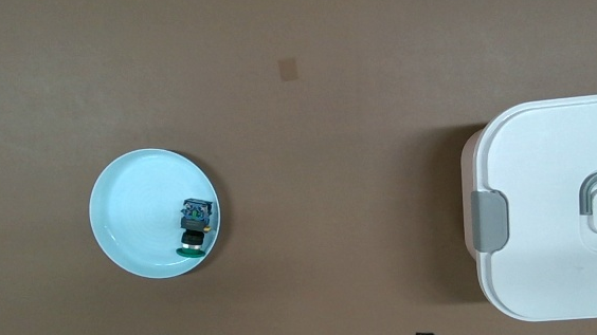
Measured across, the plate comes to 187 millimeters.
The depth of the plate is 591 millimeters.
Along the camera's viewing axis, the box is 427 millimeters out.
